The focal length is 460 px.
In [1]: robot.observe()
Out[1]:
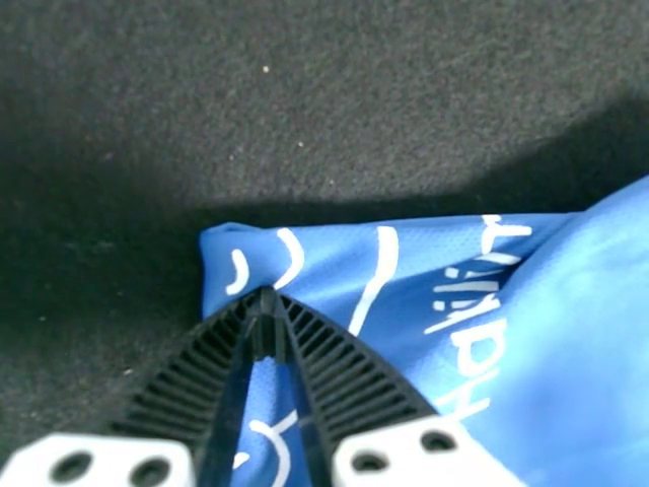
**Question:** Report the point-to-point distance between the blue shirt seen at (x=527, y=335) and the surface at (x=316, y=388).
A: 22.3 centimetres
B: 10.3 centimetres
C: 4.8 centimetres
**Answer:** B: 10.3 centimetres

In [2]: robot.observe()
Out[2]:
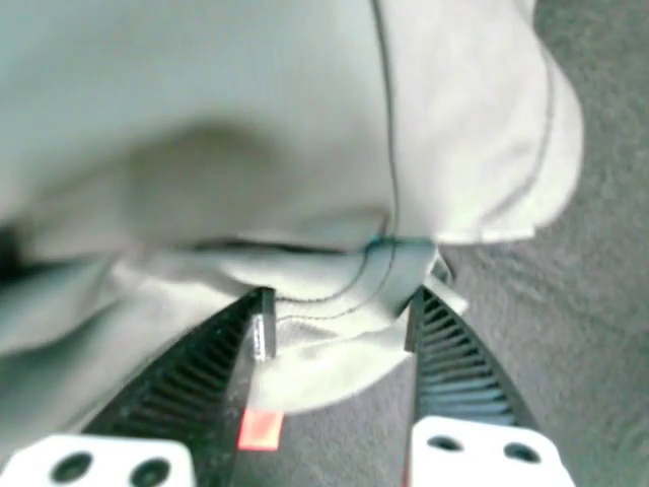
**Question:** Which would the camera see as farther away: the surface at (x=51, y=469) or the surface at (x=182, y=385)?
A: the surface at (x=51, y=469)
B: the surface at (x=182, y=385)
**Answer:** B: the surface at (x=182, y=385)

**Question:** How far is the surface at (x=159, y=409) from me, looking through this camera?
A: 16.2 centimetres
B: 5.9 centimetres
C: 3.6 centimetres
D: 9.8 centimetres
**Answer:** D: 9.8 centimetres

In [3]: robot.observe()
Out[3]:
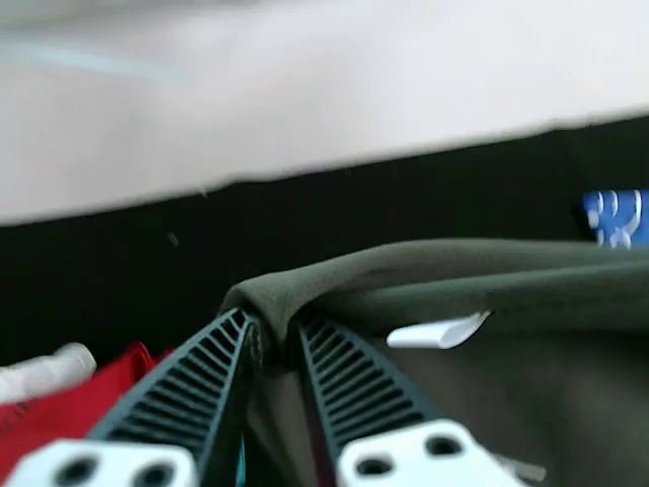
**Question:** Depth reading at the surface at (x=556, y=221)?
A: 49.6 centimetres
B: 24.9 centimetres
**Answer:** A: 49.6 centimetres

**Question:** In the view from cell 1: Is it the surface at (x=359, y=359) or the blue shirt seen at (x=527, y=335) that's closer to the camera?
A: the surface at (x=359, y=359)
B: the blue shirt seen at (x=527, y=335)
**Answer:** A: the surface at (x=359, y=359)

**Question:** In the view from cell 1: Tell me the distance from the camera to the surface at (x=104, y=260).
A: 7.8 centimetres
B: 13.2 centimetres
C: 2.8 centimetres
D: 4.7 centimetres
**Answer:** B: 13.2 centimetres

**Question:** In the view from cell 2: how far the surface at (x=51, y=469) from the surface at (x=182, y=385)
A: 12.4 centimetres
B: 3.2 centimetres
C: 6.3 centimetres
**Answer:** B: 3.2 centimetres

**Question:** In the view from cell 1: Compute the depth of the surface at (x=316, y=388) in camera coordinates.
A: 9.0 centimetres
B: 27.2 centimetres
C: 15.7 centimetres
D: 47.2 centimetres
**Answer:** A: 9.0 centimetres

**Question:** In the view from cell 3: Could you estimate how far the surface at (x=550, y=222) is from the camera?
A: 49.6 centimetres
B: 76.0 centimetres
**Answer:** A: 49.6 centimetres

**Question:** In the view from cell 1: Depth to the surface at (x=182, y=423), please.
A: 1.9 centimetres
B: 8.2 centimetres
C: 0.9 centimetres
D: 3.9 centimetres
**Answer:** B: 8.2 centimetres

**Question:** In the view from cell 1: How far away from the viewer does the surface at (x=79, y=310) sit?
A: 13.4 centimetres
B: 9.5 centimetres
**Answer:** A: 13.4 centimetres

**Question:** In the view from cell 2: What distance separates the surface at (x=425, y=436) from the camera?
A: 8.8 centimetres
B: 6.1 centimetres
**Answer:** A: 8.8 centimetres

